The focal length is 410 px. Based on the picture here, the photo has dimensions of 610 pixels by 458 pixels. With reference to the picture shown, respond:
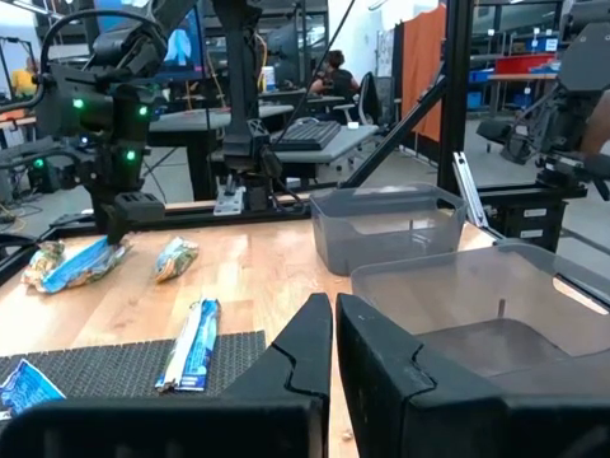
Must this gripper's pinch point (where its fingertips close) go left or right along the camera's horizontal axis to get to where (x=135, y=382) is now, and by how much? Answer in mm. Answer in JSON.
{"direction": "left", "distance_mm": 155}

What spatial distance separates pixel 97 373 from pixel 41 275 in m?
0.257

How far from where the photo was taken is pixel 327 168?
1.011 m

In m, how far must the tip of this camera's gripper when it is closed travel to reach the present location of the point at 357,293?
0.277

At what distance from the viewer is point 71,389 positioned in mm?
346

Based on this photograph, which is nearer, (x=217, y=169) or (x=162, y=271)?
(x=162, y=271)

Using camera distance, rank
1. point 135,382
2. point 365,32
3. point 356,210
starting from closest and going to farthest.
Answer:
point 135,382 → point 356,210 → point 365,32

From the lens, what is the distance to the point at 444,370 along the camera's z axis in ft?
0.214

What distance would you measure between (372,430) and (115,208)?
0.510 metres

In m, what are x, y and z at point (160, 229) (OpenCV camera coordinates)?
(-0.259, 0.001, 0.728)

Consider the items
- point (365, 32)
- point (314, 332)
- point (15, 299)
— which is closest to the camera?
point (314, 332)

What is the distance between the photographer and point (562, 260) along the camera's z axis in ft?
1.214

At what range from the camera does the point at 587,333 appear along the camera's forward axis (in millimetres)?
356

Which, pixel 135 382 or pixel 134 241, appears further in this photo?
pixel 134 241

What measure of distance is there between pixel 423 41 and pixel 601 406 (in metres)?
3.613

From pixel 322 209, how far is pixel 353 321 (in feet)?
1.874

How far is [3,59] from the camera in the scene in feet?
11.880

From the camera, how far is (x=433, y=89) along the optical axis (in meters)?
0.703

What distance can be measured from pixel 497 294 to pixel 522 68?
414.3cm

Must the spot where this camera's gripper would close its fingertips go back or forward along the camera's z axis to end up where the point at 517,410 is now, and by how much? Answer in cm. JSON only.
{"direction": "back", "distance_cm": 7.4}

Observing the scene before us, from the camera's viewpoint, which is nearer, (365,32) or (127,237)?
(127,237)

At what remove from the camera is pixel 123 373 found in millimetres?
364

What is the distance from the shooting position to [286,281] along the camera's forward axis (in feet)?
1.715

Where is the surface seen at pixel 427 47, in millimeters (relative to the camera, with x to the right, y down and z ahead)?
(934, -1383, 3176)

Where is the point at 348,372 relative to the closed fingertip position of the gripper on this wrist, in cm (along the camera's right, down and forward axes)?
(0.3, 1.1, -1.8)

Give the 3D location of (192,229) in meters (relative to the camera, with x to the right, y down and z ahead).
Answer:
(-0.199, 0.001, 0.721)

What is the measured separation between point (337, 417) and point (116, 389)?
190 millimetres
